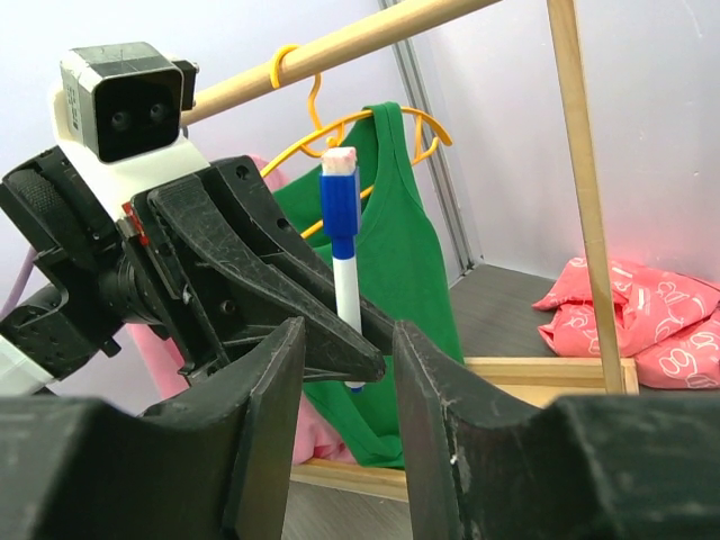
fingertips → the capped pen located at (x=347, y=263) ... 1 inch
